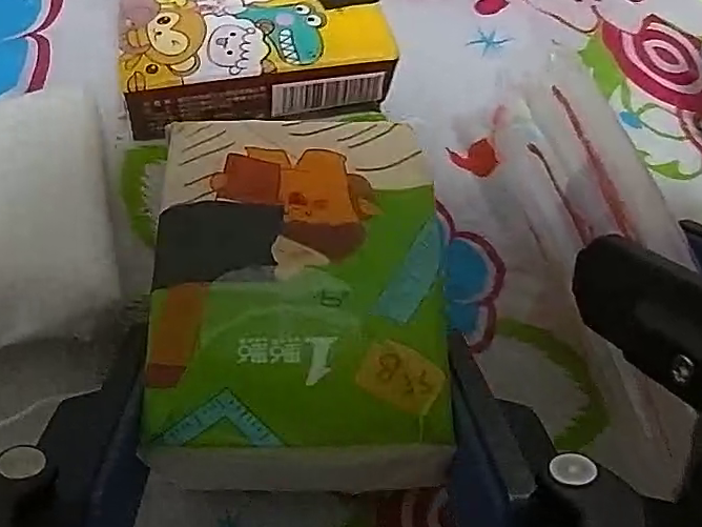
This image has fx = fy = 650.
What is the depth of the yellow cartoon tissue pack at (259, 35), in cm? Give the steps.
Physical size ~ 7.2 cm
Endpoints: (117, 56), (385, 17)
Size in the image = sqrt((385 - 117)**2 + (56 - 17)**2) = 271 px
Depth = focal length * physical size / size in the image = 650 * 7.2 / 271 = 17.3 cm
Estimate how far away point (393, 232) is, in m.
0.118
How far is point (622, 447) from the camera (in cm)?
11.9
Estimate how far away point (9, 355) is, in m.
0.128
